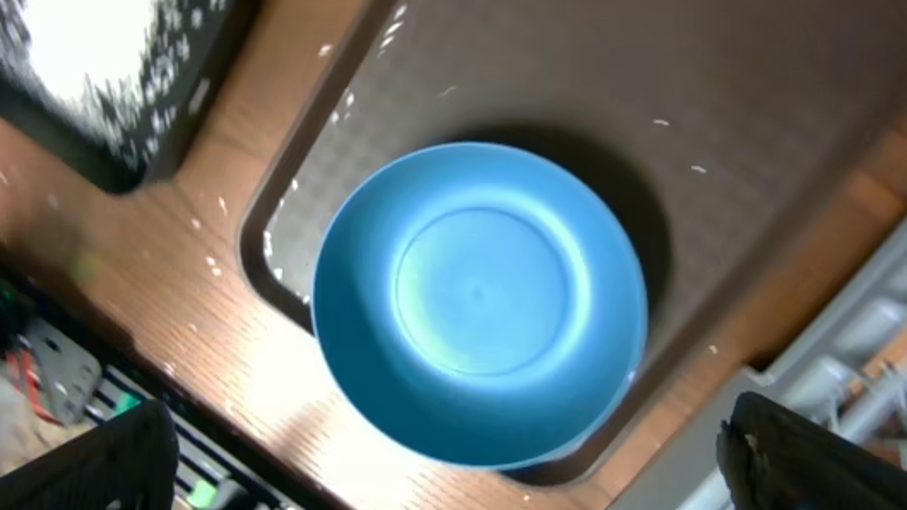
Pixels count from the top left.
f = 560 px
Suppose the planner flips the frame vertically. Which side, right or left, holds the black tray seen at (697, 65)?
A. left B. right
B

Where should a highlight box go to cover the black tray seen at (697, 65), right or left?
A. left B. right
B

